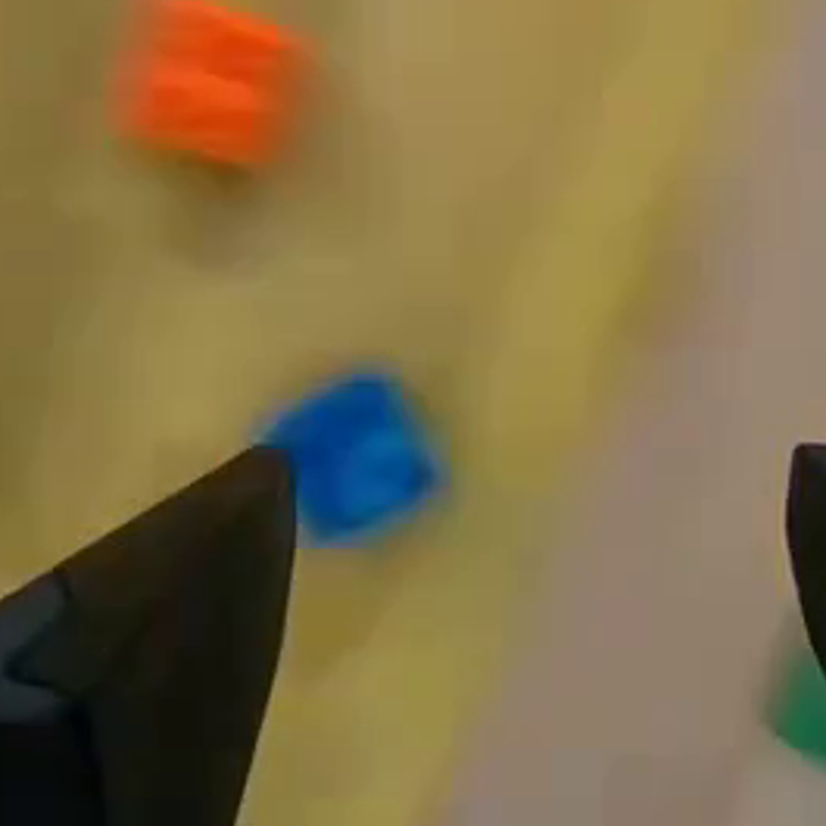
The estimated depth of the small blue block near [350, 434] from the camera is 9 in.
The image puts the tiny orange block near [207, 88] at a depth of 9 in.
